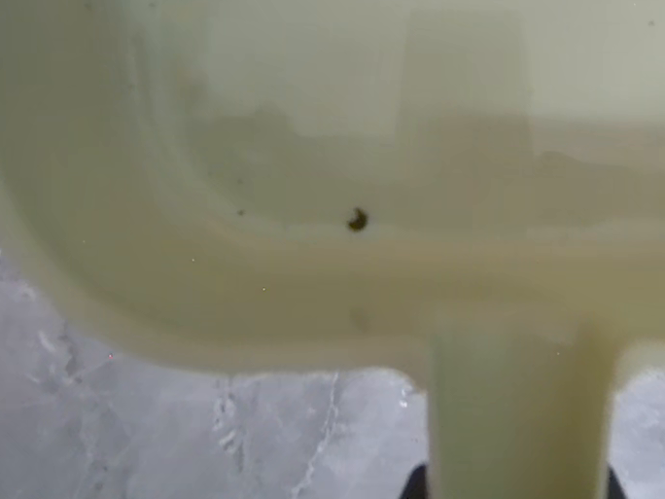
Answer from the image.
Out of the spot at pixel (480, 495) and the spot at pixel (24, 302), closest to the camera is the spot at pixel (480, 495).
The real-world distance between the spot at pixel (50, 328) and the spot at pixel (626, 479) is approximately 16 cm.
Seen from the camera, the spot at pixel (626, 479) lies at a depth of 18 cm.
